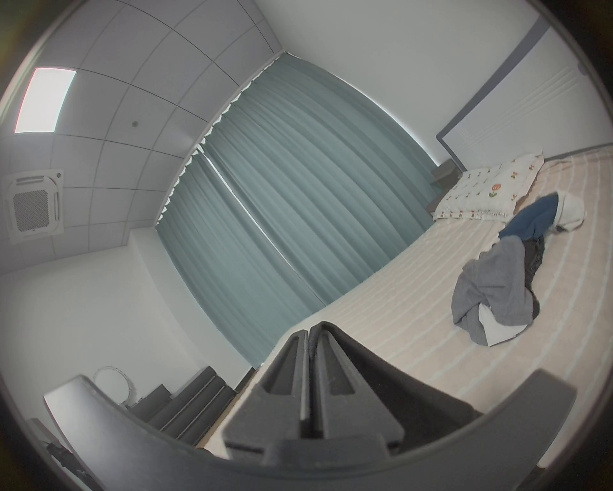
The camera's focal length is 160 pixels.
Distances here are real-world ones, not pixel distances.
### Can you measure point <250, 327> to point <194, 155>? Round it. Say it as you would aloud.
Two hundred forty-four centimetres.

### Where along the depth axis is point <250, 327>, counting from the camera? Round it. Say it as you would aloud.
One hundred ninety-five centimetres.

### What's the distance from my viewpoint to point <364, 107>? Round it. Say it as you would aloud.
One hundred twenty-five centimetres.

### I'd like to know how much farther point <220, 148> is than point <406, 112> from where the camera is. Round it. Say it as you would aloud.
Seventy-four centimetres.

